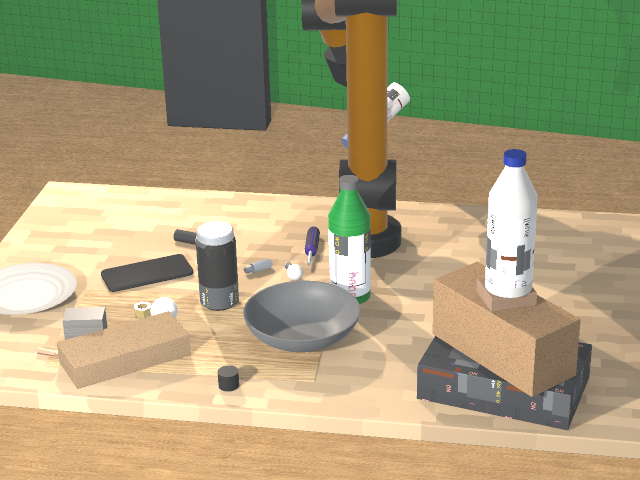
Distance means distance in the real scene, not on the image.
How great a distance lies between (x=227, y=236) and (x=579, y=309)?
1.876 ft

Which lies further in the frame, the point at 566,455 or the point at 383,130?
the point at 566,455

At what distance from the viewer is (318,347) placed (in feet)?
6.593

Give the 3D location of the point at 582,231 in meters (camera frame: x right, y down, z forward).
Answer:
(0.464, -0.015, 2.380)

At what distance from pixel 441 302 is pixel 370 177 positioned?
0.385 meters

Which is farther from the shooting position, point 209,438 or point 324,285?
point 209,438

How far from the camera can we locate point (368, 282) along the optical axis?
2.174 metres

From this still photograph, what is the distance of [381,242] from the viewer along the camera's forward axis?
2296 mm

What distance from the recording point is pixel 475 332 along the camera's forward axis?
1.894 m

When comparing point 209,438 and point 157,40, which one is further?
point 157,40

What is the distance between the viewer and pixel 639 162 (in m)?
4.629

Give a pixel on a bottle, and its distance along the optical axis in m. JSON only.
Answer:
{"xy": [511, 229], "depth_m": 1.796}

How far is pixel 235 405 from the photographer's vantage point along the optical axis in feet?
6.348

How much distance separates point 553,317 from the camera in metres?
1.838

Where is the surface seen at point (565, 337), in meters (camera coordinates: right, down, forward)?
(0.333, 0.132, 1.829)

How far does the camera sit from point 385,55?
7.072 ft

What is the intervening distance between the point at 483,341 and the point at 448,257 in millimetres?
437

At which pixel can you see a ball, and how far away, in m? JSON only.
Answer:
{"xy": [164, 306], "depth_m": 2.108}

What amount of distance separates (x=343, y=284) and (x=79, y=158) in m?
2.771
